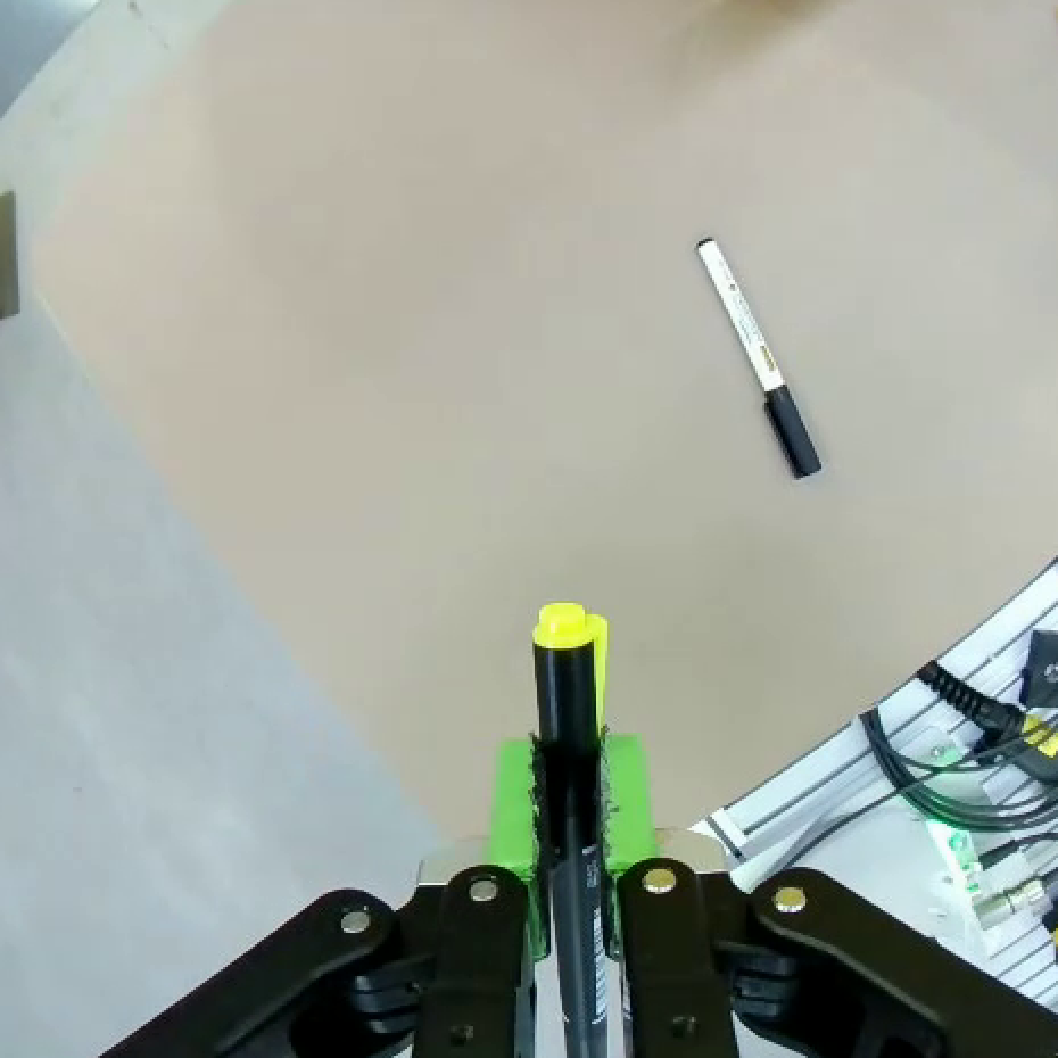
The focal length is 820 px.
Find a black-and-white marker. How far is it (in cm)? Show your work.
Location: (781, 408)
Endpoints: (707, 240), (809, 474)
Size in pixels = sqrt((809 - 707)^2 + (474 - 240)^2) = 255 px
Actual size: about 13.7 cm
Depth = focal length * actual size / size in pixels = 820 * 13.7 / 255 = 44.1 cm
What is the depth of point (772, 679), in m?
0.455
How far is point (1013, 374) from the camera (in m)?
0.404
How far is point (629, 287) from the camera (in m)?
0.431
